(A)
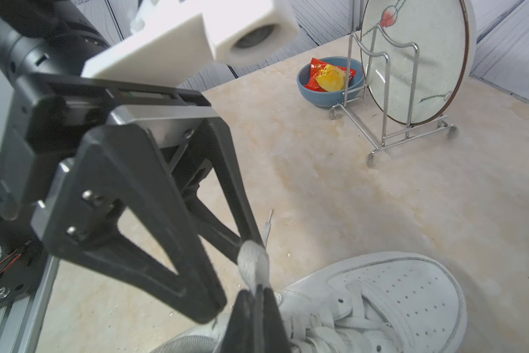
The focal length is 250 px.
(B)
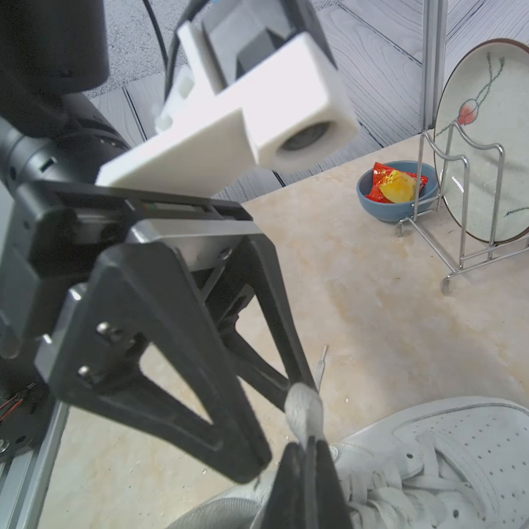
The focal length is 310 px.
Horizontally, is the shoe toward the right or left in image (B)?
right
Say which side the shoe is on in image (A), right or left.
right
